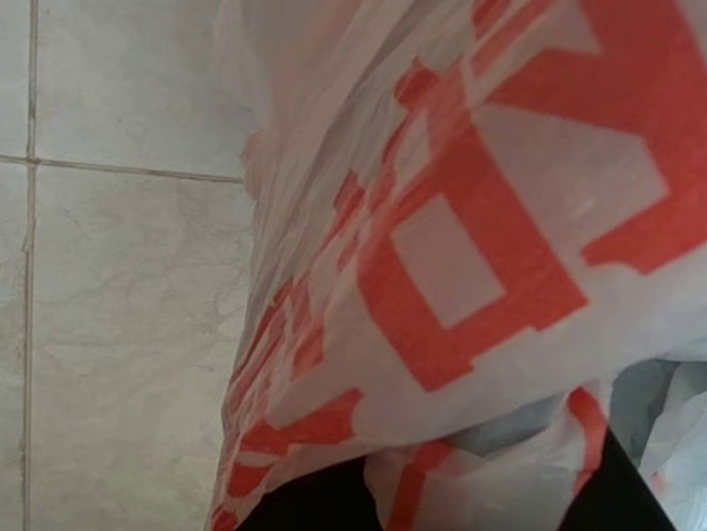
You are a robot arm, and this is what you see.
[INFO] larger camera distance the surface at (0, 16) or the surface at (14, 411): the surface at (14, 411)
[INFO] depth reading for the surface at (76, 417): 0.381 metres
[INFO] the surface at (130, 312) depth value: 0.359 metres
